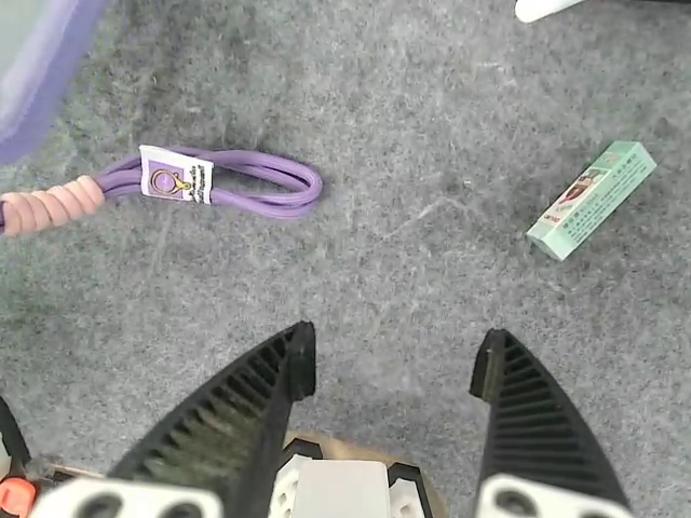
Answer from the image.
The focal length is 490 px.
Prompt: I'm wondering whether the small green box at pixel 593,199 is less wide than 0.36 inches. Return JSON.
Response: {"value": false}

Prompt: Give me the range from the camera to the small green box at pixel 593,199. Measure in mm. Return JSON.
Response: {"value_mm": 217}

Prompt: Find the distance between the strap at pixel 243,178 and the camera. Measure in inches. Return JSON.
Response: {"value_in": 9.2}

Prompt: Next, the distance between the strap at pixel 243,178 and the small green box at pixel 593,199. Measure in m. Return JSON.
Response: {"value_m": 0.161}

